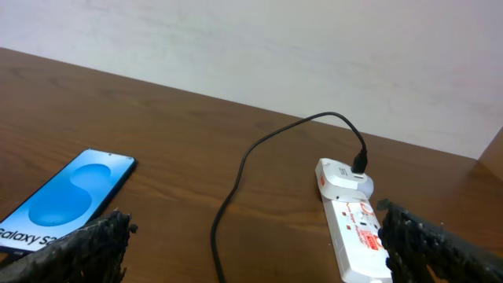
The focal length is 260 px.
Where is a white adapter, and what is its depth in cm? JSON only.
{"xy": [346, 188], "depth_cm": 32.0}
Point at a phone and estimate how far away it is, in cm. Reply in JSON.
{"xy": [71, 200], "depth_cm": 27.3}
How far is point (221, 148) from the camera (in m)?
0.431
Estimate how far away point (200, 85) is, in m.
0.594
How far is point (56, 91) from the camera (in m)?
0.497
